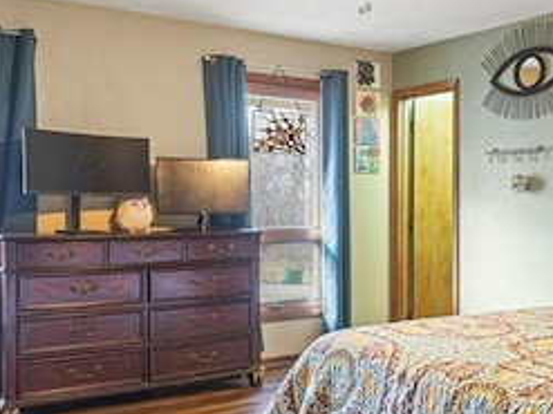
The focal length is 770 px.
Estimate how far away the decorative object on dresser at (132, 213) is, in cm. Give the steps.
Endpoints: (110, 216), (155, 216)
Real span ≈ 27.6 cm
Apparent span = 155 - 110 = 45 px
Depth = focal length × real span / apparent span = 770 × 27.6 / 45 = 472.3 cm
